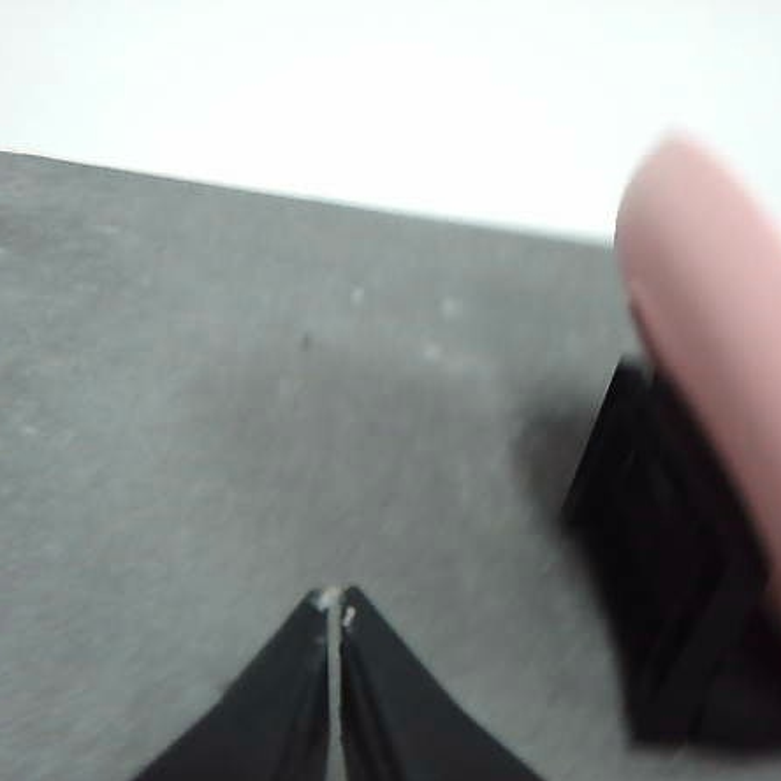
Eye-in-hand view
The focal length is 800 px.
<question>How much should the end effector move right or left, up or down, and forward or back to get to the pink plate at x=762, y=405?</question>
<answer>right by 0.10 m; up by 0.01 m; forward by 0.08 m</answer>
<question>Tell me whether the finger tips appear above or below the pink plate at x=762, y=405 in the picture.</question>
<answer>below</answer>
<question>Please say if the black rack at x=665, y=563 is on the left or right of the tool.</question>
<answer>right</answer>
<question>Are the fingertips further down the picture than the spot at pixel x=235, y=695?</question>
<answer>no</answer>
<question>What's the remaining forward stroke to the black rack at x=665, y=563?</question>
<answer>~0.13 m</answer>
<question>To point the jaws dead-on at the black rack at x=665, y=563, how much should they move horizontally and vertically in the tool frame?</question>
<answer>right by 0.11 m; down by 0.07 m</answer>
